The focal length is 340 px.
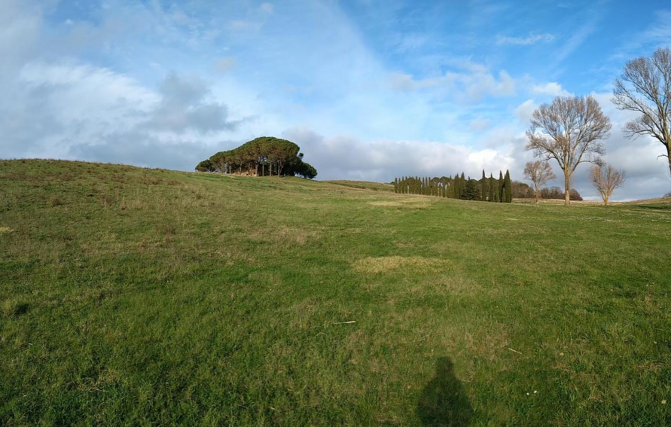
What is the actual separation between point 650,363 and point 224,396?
7.21 metres

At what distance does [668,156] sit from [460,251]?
112 feet

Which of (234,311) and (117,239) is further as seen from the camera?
(117,239)

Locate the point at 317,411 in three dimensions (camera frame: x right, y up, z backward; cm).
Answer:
(-27, -306, -521)

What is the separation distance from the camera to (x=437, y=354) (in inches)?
256

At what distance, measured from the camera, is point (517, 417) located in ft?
16.3

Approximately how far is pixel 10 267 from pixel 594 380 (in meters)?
14.6

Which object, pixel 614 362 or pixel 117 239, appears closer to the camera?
pixel 614 362

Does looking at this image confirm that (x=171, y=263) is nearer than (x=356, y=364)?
No

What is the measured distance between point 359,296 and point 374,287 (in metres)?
0.87

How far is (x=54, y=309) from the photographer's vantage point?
25.0 ft

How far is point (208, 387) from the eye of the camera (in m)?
5.57

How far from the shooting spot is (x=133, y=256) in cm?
1195

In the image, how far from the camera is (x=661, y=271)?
10773mm

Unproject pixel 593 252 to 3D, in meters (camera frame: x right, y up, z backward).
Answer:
(10.90, -1.63, -14.20)

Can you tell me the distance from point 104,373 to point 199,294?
3467 mm

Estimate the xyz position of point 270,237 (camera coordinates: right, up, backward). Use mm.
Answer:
(-3232, -1191, -16781)

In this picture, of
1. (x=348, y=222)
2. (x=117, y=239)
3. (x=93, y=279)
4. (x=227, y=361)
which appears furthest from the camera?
(x=348, y=222)

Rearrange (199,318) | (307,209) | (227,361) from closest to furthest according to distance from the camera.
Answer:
(227,361)
(199,318)
(307,209)

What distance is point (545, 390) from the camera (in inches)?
214

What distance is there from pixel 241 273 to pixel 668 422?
33.3 feet

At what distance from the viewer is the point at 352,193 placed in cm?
4681

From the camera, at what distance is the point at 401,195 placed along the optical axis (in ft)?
162
